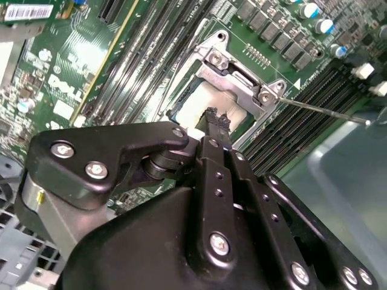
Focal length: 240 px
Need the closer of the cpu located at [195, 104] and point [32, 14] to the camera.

Point [32, 14] is closest.

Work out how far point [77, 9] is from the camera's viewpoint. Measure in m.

Maybe 0.154 metres.

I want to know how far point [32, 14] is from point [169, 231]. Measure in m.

Somewhere around 0.124 metres.

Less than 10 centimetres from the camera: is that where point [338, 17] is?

no

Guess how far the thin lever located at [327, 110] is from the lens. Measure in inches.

Depth: 7.1 inches.

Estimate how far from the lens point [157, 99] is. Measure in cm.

Roughly 18.1 centimetres.

